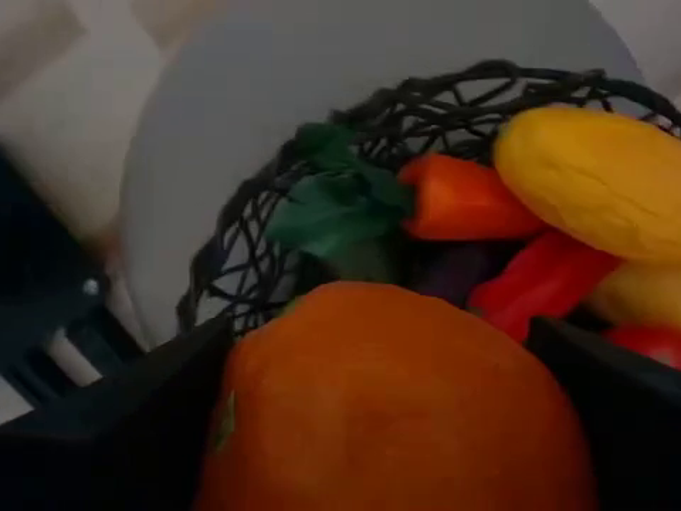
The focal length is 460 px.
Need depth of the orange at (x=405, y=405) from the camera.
around 7.0 cm
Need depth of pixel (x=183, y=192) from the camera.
around 29.7 cm
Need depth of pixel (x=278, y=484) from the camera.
around 6.7 cm
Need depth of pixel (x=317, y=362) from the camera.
around 7.5 cm
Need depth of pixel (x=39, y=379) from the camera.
around 30.6 cm
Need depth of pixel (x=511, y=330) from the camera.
around 22.2 cm
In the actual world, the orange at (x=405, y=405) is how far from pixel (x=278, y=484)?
around 2.2 cm
